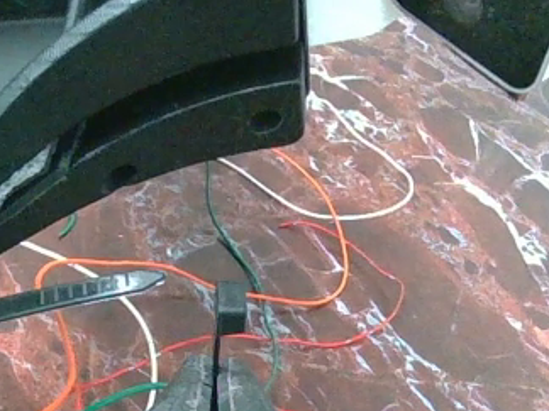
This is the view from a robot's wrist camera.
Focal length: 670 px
Question: Distance of the surface at <383, 251> from the lens? (Unit: millimeters)
Answer: 396

Question: Distance of the surface at <373, 95> from the lens? (Unit: millimeters)
Answer: 537

Question: Distance of the surface at <412, 95> from the lens? (Unit: millimeters)
Answer: 560

Question: Distance of the surface at <363, 361> from the lens? (Unit: millimeters)
Answer: 325

Question: Distance of the surface at <292, 340> from the lens? (Unit: millimeters)
Answer: 318

Question: Distance of the surface at <395, 198> from the lens? (Unit: millimeters)
Answer: 440

Question: Quick one: depth of the surface at <73, 114>? (Unit: millimeters)
Answer: 120

